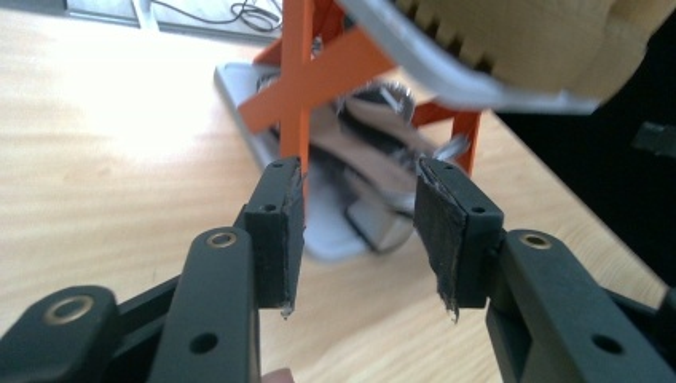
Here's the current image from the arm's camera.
(1) In this image, is the orange legs at (295, 88) over 100 mm away from the camera?
Solution: yes
(2) In this picture, how far from the camera is the surface at (313, 155)? No need to be exact.
Solution: Maybe 342 mm.
(3) The surface at (367, 134) and the orange legs at (295, 88): distance? No need to be exact.
Solution: About 143 mm.
(4) Camera distance of the surface at (367, 134)? No need to be exact.
Solution: Close to 378 mm.
